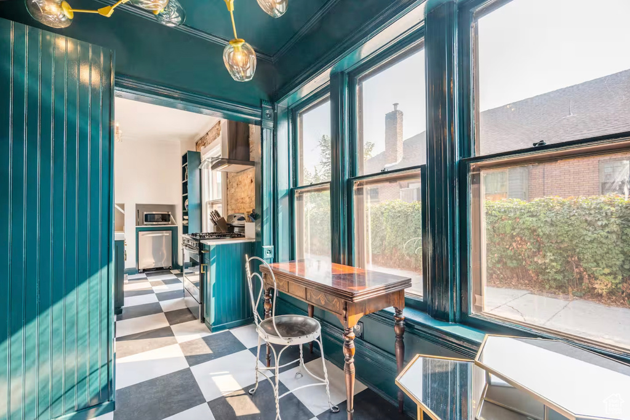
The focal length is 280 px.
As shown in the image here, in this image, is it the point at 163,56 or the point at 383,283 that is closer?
the point at 383,283

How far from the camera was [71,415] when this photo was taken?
5.64ft

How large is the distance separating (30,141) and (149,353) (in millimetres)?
1949

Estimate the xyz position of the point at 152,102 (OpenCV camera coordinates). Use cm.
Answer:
(-137, -91, 241)

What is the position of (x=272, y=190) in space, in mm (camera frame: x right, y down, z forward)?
(-474, -218, 3146)

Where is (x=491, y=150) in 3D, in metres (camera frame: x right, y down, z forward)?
(0.96, -0.32, 1.53)

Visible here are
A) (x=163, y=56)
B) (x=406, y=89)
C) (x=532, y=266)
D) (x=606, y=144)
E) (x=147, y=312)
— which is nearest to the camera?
(x=606, y=144)

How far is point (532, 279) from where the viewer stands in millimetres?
1397

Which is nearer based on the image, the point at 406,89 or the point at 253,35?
the point at 406,89

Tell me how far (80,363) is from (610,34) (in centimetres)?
321

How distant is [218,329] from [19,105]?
2461 millimetres

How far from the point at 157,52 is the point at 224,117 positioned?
29.2 inches

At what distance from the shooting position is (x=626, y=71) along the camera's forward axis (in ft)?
3.76

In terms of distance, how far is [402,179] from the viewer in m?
2.01

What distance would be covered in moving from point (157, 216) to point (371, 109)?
18.7 ft

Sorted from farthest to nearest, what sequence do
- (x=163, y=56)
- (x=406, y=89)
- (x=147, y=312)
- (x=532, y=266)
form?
(x=147, y=312)
(x=163, y=56)
(x=406, y=89)
(x=532, y=266)

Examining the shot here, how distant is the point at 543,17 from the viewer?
1.37 metres

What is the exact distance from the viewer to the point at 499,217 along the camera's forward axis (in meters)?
1.52

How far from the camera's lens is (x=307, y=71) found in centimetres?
252

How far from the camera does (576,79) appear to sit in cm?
127

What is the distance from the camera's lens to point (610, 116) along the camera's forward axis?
1167mm

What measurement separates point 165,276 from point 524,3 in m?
6.46

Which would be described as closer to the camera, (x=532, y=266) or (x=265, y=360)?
(x=532, y=266)
